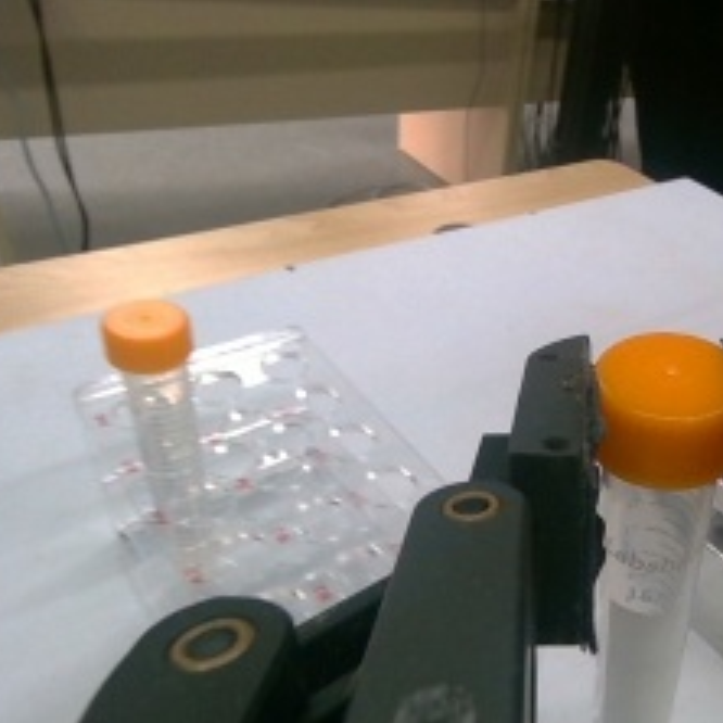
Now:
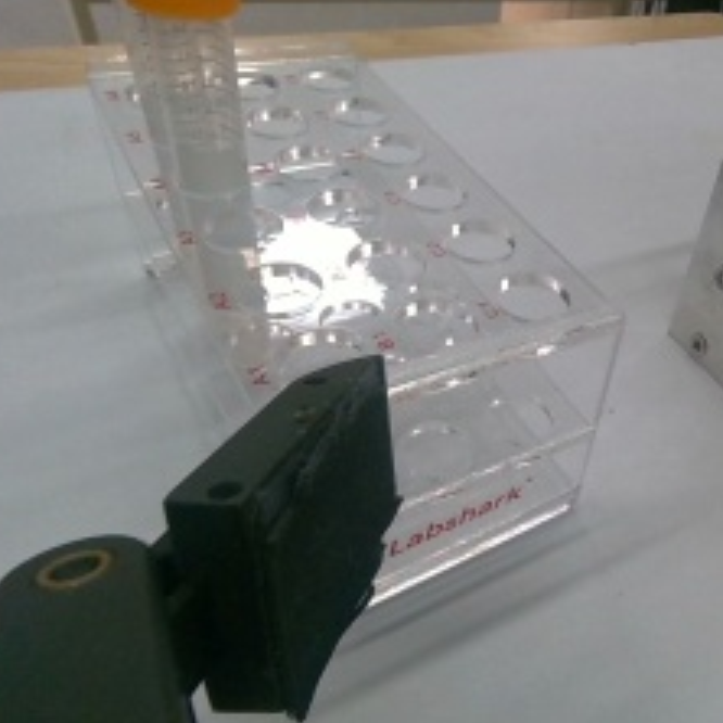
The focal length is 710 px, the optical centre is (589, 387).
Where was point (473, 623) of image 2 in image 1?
out of view
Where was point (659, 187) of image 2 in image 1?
hidden
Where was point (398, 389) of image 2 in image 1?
hidden
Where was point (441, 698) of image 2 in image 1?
out of view
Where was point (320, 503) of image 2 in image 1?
on the gripper
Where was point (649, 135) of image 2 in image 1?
[556, 314]
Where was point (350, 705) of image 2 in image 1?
out of view
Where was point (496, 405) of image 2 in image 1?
hidden
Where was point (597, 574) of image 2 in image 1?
out of view
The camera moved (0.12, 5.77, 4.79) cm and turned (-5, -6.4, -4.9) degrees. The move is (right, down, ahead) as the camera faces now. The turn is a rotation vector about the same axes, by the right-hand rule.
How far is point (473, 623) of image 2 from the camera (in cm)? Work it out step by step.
Same point in image 1: out of view, so can't triangulate
Depth ≈ 17.7 cm
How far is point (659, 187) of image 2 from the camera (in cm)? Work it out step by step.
Same point in image 1: hidden, so can't triangulate
Depth ≈ 35.5 cm
